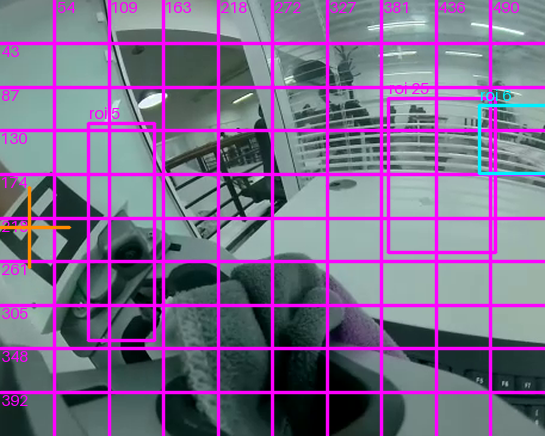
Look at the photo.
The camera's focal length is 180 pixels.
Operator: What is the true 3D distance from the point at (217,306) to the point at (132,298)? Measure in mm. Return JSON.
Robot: {"result_mm": 83}
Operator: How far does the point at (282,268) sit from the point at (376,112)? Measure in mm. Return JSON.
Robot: {"result_mm": 458}
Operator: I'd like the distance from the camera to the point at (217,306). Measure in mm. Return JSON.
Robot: {"result_mm": 67}
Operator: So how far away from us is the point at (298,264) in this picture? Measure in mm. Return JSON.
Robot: {"result_mm": 97}
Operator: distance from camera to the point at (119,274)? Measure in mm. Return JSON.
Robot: {"result_mm": 92}
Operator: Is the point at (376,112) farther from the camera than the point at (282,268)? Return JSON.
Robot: {"result": true}
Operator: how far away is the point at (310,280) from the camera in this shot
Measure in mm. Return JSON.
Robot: {"result_mm": 95}
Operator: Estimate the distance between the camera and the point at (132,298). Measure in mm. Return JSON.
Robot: {"result_mm": 99}
